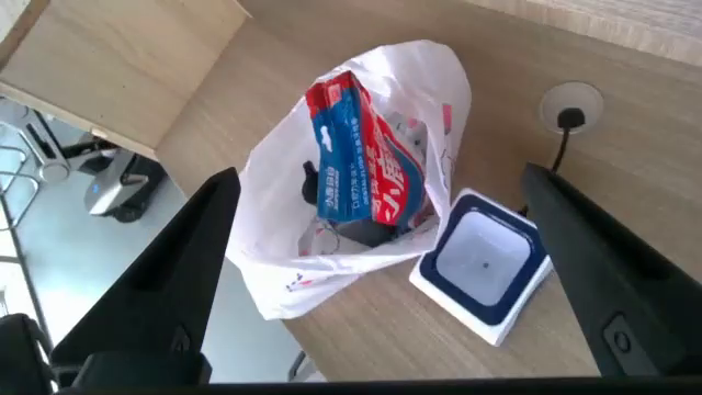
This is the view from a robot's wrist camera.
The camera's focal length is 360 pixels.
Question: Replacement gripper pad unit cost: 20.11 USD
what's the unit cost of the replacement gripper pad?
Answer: 20.11 USD

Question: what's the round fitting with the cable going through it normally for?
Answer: Passing cables through the desk

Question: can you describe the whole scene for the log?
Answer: The camera looks down at a wood-look surface with two black gripper fingers coming in from the sides. Between them is an open white plastic bag holding a red and blue packet and some dark items, next to a white and dark blue square device. A pale floor and some metal and black equipment show at the left.

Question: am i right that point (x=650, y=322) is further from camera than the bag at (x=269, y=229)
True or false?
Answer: false

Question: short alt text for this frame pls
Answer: Open white plastic bag on a wood-look desk, seen between gripper fingers

